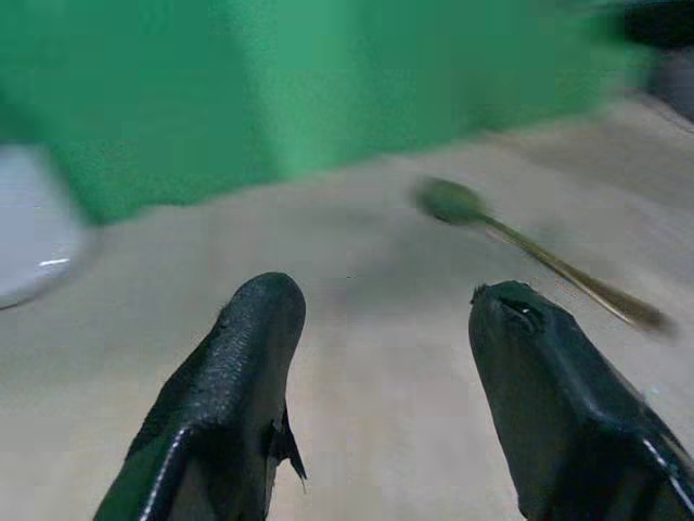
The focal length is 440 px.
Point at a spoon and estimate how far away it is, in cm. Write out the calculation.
Location: (477, 212)
Opposite edges: (420, 186), (671, 322)
Size in pixels = √((671 - 420)² + (322 - 186)²) = 285 px
Physical size ≈ 19.1 cm
Distance = focal length × physical size / size in pixels = 440 × 19.1 / 285 = 29.5 cm
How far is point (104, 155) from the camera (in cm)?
38.2
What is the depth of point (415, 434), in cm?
20.3
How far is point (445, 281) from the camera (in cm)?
27.9
